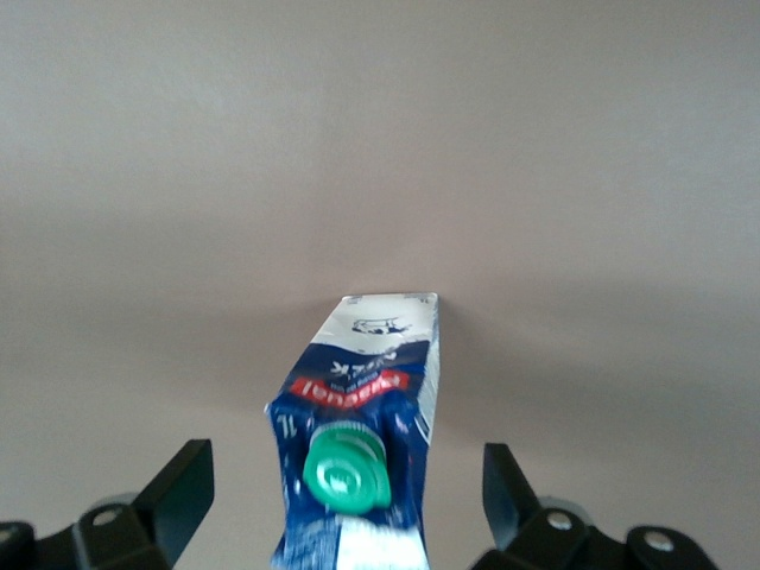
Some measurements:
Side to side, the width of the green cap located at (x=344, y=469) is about 3 cm.
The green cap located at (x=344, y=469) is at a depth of 17 cm.
